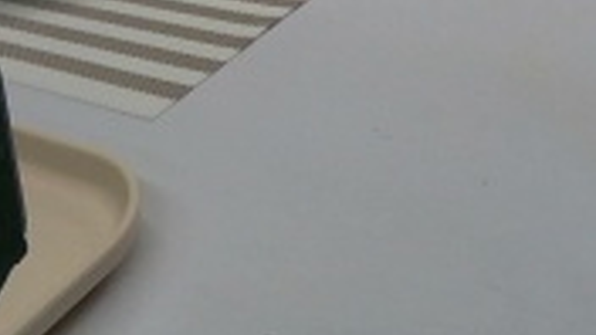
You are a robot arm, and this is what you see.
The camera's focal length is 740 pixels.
Operator: Guess how far the point at (147, 299) is from the lens.
Robot: 20.1 centimetres
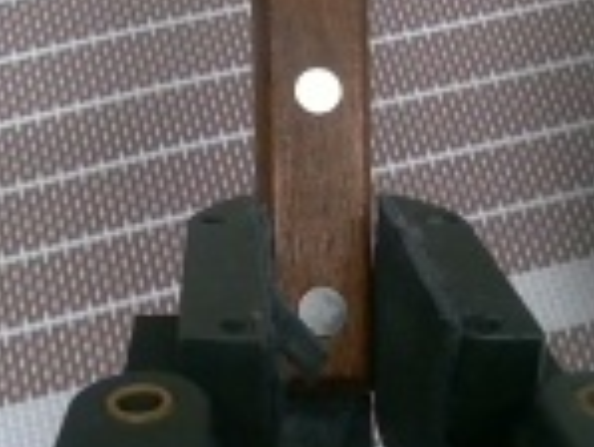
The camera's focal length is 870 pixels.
Operator: Guess how far the point at (53, 433) is from the lens.
Robot: 14.0 centimetres
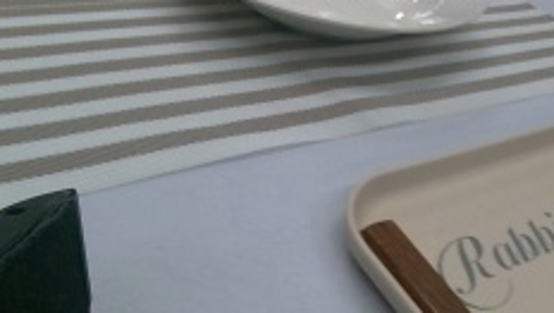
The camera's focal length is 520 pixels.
Operator: Guess how far the point at (314, 156) is from the lens.
Robot: 24.1 centimetres
